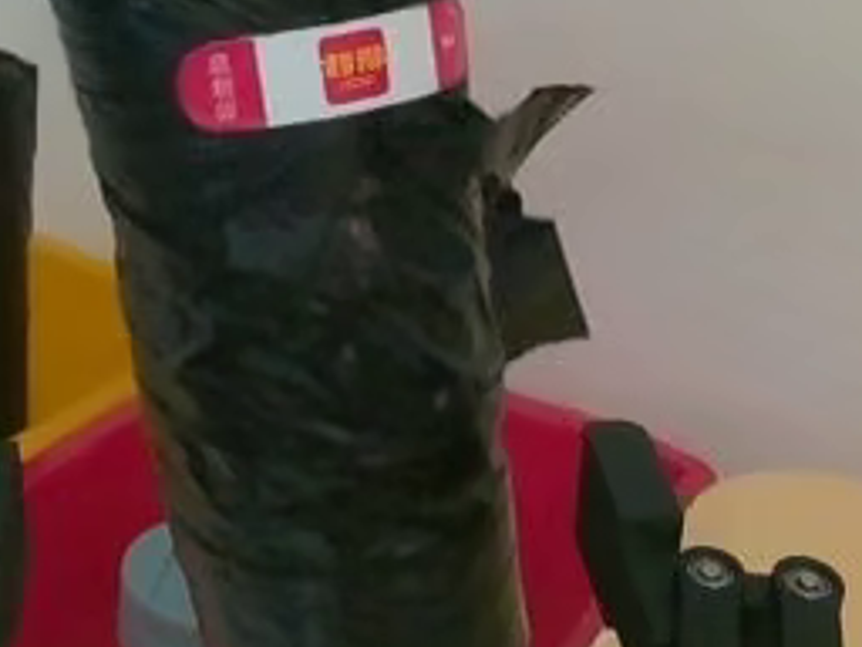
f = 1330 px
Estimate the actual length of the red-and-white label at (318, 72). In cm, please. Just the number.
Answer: 3.3
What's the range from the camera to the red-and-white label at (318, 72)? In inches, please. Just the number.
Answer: 5.6
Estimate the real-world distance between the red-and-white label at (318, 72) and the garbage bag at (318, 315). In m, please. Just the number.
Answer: 0.027
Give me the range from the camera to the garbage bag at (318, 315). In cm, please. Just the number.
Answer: 14.9
